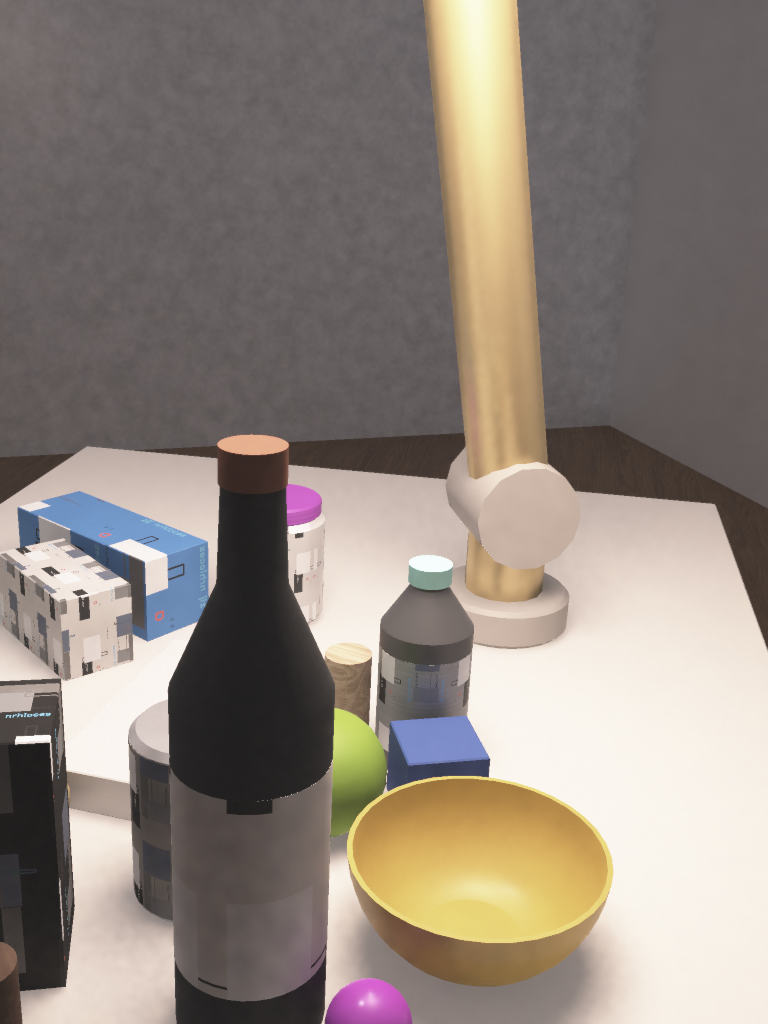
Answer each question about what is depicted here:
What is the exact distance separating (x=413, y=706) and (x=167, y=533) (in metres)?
0.336

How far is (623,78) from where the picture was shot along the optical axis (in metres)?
4.349

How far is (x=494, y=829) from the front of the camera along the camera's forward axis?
2.205 ft

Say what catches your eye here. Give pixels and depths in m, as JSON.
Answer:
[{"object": "box", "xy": [66, 608], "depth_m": 0.864}]

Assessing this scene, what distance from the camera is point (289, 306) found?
13.839ft

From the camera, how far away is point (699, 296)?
4177 millimetres

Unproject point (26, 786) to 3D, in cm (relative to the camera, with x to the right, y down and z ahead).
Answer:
(-17.2, 13.2, 53.6)

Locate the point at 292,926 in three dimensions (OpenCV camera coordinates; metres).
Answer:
(-0.043, 0.193, 0.518)

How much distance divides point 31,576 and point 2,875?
0.386 metres

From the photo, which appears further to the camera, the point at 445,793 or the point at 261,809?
the point at 445,793

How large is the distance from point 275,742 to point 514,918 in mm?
241

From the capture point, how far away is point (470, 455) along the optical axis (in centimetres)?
95.6

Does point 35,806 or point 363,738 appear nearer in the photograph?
point 35,806

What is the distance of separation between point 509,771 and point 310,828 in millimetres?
310

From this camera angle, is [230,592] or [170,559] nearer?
[230,592]

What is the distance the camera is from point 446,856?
2.192ft

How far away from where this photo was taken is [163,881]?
617 millimetres

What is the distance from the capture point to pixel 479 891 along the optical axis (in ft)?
2.158
